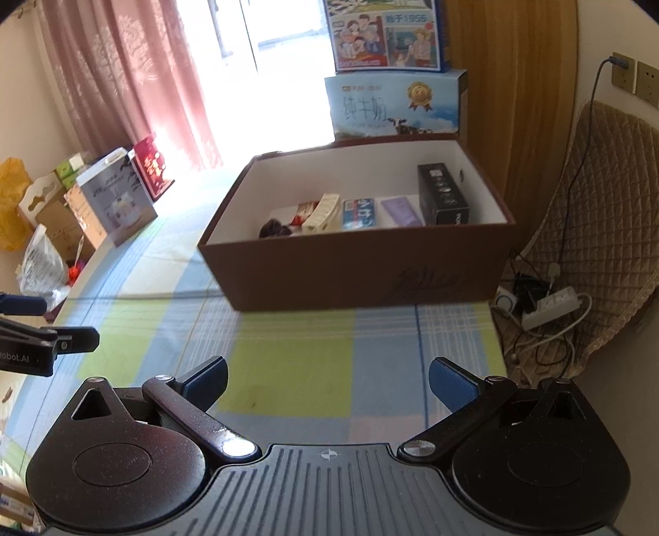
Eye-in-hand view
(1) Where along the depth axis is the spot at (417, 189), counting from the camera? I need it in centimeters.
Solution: About 50.6 cm from the camera.
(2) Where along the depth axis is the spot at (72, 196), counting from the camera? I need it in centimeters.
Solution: About 93.2 cm from the camera.
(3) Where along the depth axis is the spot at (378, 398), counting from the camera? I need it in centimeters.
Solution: About 29.6 cm from the camera.
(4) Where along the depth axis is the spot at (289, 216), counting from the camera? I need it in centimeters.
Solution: About 53.4 cm from the camera.
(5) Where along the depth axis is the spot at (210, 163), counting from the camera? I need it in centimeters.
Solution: About 156.4 cm from the camera.
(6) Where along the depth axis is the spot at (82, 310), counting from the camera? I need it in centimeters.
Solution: About 47.5 cm from the camera.
